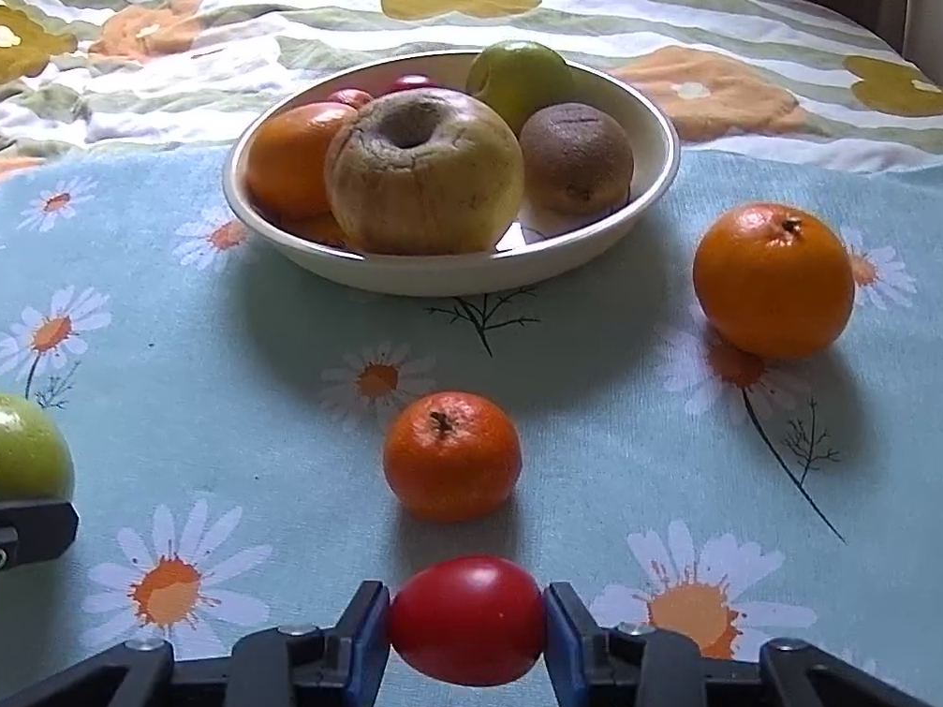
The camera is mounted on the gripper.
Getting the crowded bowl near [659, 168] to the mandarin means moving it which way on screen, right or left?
left

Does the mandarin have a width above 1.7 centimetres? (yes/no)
Yes

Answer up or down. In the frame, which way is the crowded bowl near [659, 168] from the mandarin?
up

